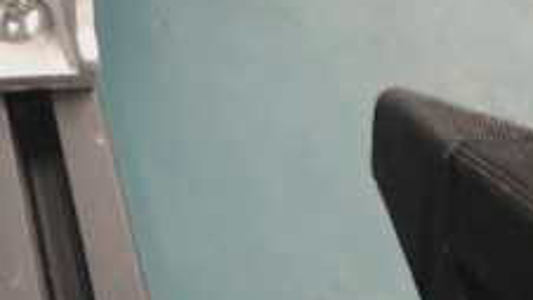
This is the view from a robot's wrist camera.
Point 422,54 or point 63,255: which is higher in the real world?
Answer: point 63,255
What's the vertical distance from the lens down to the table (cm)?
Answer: 18.1
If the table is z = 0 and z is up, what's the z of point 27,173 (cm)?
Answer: 3.4
